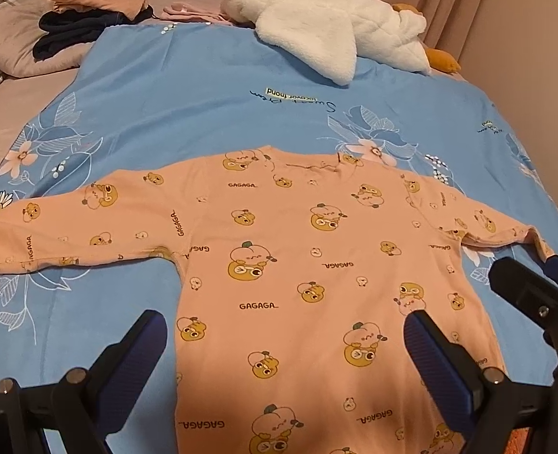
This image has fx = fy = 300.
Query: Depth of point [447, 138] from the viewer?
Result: It's about 56.1 centimeters away.
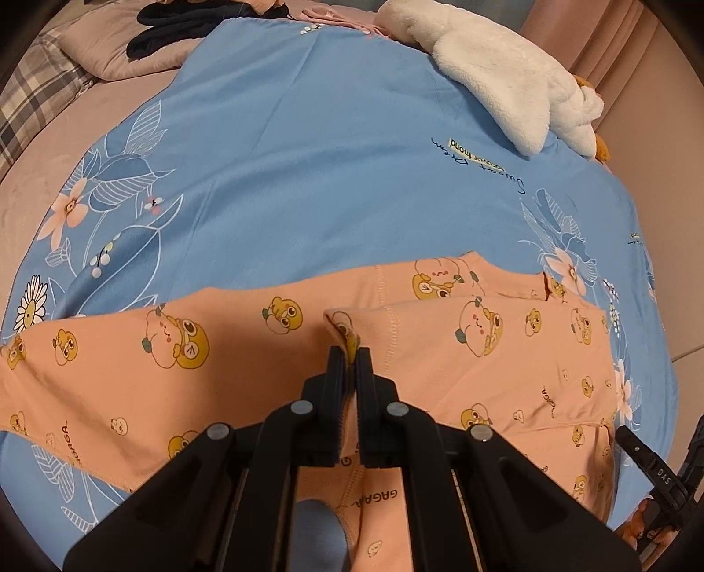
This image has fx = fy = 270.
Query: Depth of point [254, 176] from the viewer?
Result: It's about 19.0 centimeters away.
